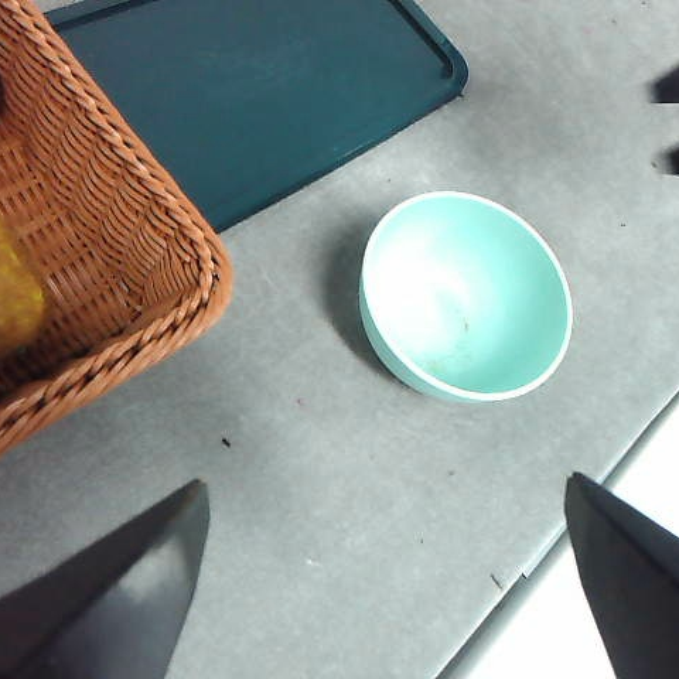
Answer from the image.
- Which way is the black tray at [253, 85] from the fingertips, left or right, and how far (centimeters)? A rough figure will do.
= left: 9
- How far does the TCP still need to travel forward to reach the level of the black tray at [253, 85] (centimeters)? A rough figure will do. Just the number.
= 33
